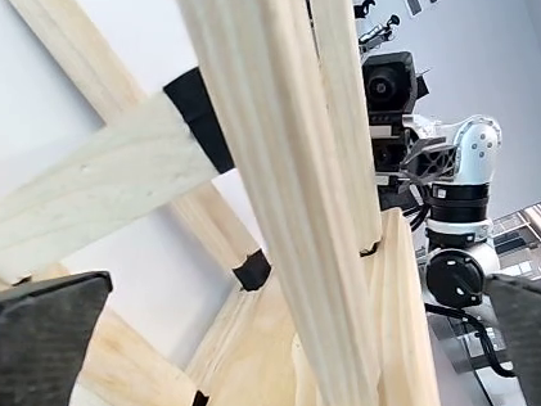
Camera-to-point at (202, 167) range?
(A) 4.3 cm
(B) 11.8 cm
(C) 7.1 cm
(B) 11.8 cm

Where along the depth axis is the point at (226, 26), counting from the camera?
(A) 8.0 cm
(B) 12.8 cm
(A) 8.0 cm

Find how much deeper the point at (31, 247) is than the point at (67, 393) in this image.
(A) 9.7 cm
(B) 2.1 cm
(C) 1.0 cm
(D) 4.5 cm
(D) 4.5 cm

